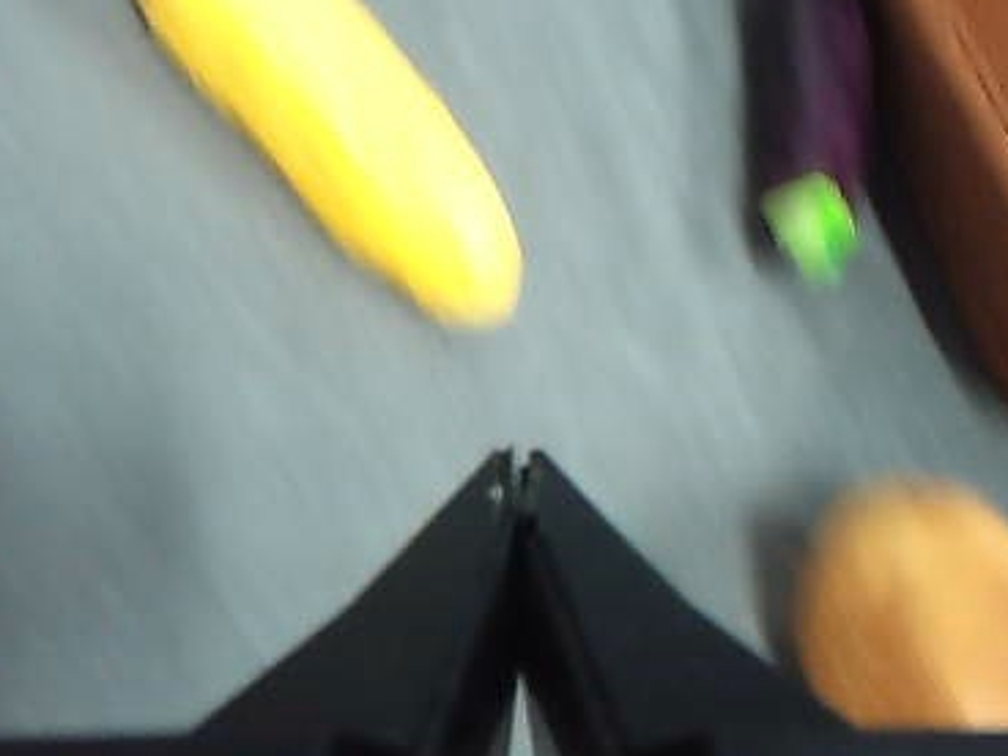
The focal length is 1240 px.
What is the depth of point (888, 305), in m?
0.42
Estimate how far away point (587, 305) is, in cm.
36.3
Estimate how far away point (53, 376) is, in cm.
27.9
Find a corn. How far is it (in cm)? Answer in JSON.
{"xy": [324, 102], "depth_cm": 31.1}
